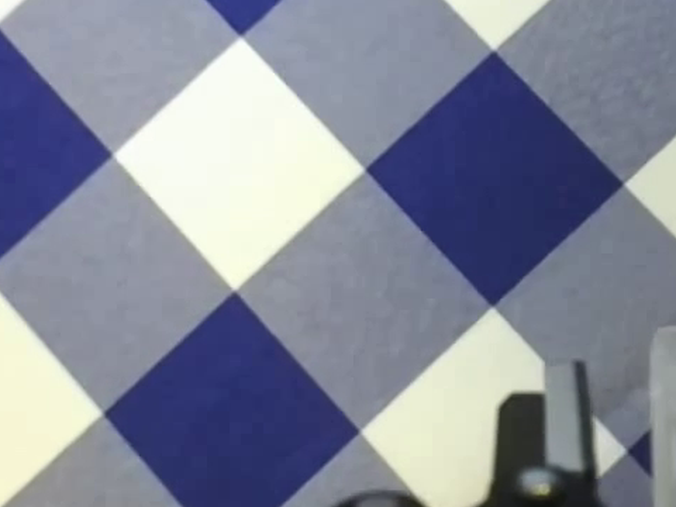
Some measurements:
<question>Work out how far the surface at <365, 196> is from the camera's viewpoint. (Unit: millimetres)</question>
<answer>Estimated at 241 mm.</answer>
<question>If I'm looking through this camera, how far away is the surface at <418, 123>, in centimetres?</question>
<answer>24.0 cm.</answer>
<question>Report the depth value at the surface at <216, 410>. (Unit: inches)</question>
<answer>Estimated at 9.5 in.</answer>
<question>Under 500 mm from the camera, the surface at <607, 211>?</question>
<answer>yep</answer>
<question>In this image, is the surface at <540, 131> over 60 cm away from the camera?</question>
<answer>nope</answer>
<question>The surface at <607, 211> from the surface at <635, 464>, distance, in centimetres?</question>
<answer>Close to 5.7 cm.</answer>
